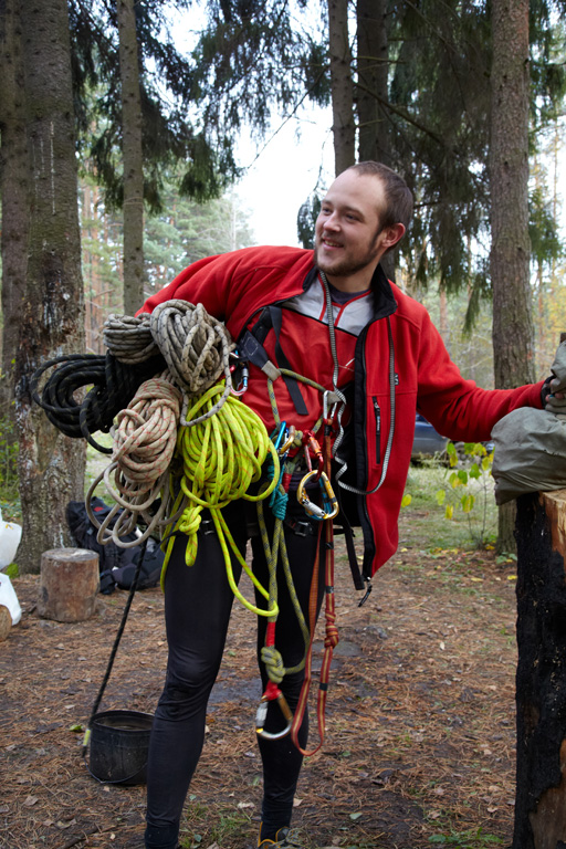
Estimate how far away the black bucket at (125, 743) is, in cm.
241.8
